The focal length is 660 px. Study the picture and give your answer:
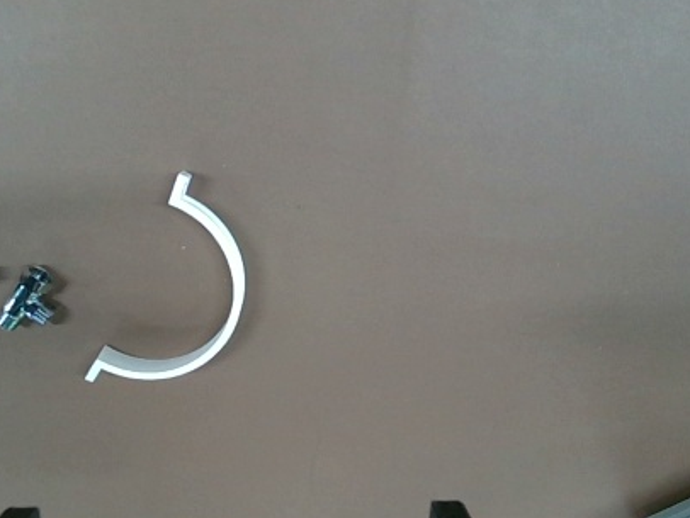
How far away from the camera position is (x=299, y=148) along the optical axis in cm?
51.7

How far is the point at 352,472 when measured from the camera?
0.591 meters

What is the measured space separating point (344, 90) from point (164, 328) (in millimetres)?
244

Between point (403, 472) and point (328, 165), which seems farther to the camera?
point (403, 472)

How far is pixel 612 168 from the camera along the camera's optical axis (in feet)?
1.771

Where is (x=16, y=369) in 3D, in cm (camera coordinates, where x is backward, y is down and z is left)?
(-54.4, 9.6, 28.5)

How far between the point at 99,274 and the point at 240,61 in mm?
206

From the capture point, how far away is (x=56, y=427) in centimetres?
55.9

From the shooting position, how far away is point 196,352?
0.543 metres

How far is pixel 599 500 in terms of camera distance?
24.22 inches

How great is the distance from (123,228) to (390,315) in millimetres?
231

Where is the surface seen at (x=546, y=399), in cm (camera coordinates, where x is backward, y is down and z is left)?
(-58.6, 12.2, -17.3)

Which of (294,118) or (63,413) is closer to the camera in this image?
(294,118)

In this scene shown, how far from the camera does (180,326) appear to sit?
1.788 feet

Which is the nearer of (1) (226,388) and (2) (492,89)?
(2) (492,89)

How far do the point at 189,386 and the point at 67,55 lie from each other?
28.7 centimetres

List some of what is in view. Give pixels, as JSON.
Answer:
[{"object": "white half ring", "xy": [237, 301]}]

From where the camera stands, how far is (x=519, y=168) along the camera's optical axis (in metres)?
0.534
